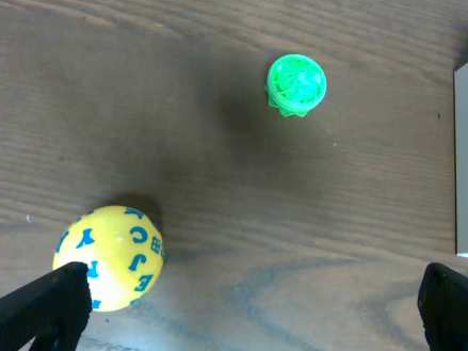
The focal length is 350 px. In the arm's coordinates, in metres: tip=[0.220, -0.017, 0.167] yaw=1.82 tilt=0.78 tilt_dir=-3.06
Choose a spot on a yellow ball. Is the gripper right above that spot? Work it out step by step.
Yellow ball: at (111, 240)
Spot straight below the gripper: (207, 273)
Offset right in the image ≈ -0.060 m
Offset up in the image ≈ 0.018 m
Image right, in the arm's axes = (cos(yaw), sin(yaw)) = (cos(1.82), sin(1.82)) = (-0.247, 0.969)
Image up, in the arm's axes = (-sin(yaw), cos(yaw)) = (-0.969, -0.247)
Move = offset right × image right + offset up × image up = -0.060 × (-0.247, 0.969) + 0.018 × (-0.969, -0.247) = (-0.003, -0.063) m
Target = tip + move = (0.220, -0.017) + (-0.003, -0.063) = (0.217, -0.080) m
Length of the move = √((-0.003)² + (-0.063)²) = 0.063 m
Lined up (within 0.02 m)? 0.063 ≥ 0.02, so no
